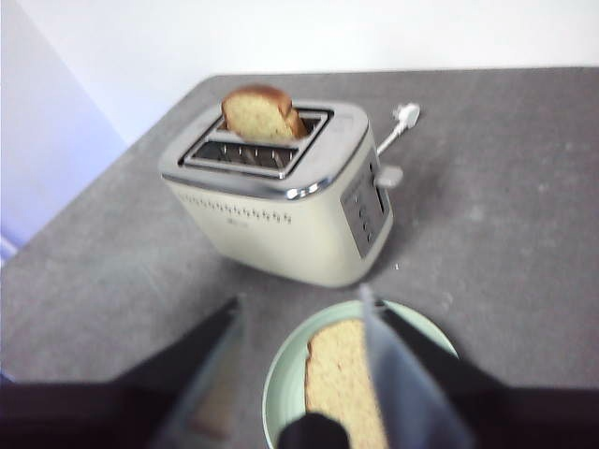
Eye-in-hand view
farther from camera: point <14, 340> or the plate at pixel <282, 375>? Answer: point <14, 340>
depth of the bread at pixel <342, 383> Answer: about 42.6 centimeters
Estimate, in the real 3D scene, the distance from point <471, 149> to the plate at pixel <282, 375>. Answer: about 41.4 centimeters
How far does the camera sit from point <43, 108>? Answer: about 136.4 centimeters
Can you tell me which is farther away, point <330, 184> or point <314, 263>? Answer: point <314, 263>
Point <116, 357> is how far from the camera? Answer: about 56.7 centimeters
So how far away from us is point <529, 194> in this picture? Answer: about 53.3 centimeters
